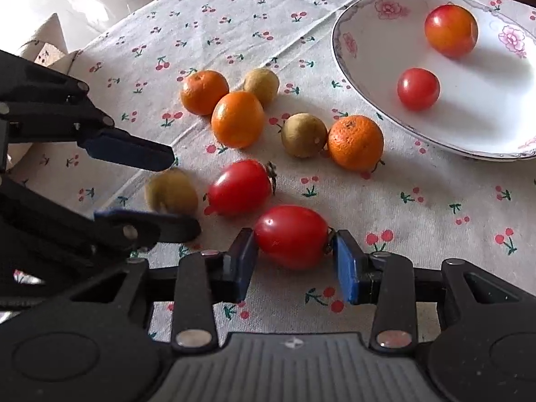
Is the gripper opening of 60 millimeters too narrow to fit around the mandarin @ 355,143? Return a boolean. False
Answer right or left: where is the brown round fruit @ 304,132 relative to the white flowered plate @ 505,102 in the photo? Left
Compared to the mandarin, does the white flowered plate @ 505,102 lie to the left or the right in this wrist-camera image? Right
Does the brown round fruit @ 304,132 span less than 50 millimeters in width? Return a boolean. True
